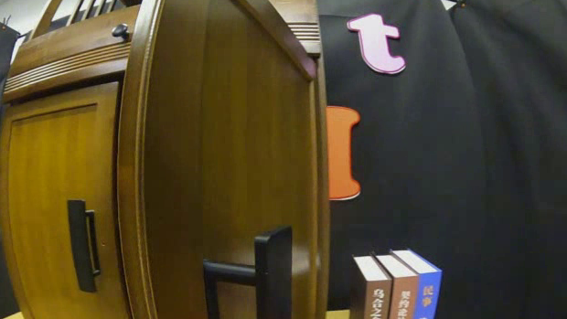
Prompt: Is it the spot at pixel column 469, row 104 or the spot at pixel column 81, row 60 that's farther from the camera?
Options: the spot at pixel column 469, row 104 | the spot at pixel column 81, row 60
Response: the spot at pixel column 469, row 104

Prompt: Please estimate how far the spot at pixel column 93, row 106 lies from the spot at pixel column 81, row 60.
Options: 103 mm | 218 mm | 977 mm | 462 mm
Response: 103 mm

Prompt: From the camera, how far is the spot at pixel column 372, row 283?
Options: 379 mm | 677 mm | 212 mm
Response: 379 mm

